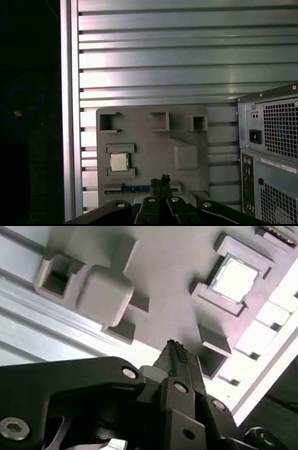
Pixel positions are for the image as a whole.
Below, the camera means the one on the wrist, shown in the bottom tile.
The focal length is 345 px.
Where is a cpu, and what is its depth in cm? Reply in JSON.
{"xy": [236, 277], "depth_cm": 32.5}
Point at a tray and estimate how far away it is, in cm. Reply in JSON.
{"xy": [162, 231], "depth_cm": 31.7}
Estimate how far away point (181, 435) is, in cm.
9.5
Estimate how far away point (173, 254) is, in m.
0.33
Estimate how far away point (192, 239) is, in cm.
32.0
